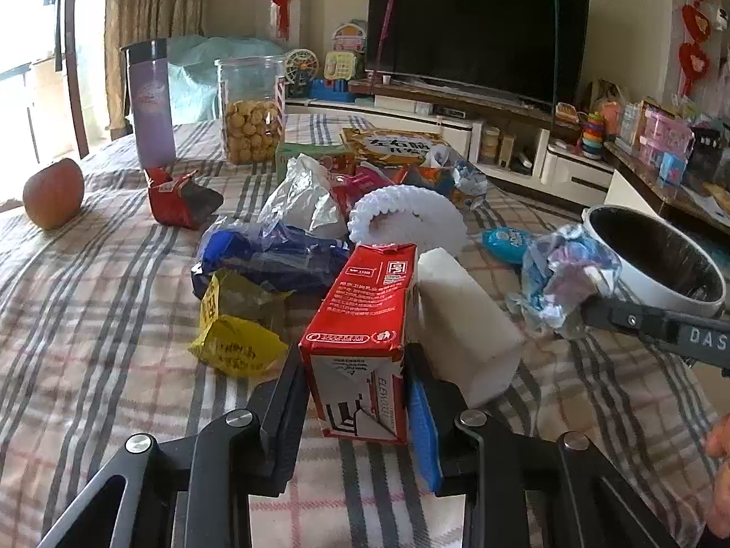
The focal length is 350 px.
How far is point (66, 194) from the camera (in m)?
0.302
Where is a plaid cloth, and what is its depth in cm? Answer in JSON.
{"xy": [63, 335], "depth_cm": 17.6}
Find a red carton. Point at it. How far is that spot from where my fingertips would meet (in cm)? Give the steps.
Where the fingertips would meet: at (356, 357), depth ~ 13.1 cm
Red carton: at (353, 342), depth ~ 9.4 cm
Forward = object depth - fingertip depth = 9.4 - 13.1 = -3.7 cm
Right of the fingertips ~ -0.1 cm
Down from the fingertips ~ -1.4 cm
Straight-line distance = sqrt(forward**2 + right**2 + down**2) = sqrt((-3.7)**2 + (-0.1)**2 + (-1.4)**2) = 4.0 cm
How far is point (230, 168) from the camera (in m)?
0.429
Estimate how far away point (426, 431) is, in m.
0.073
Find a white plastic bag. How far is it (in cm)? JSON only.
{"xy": [303, 201], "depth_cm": 26.2}
